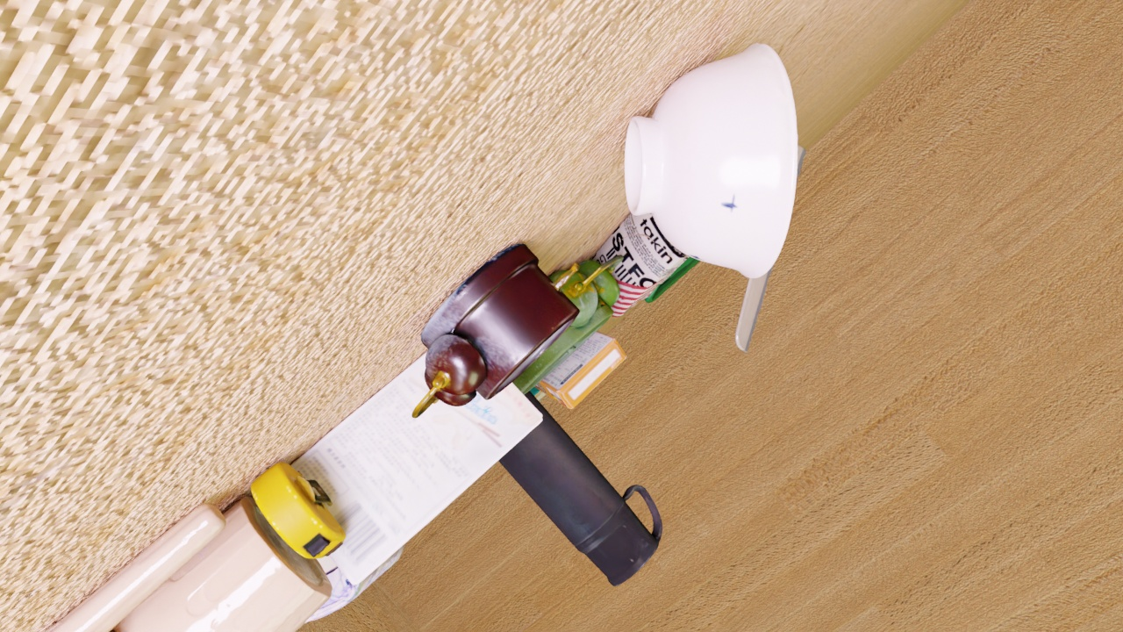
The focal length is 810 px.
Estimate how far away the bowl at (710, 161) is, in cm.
41.2
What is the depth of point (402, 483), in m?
0.507
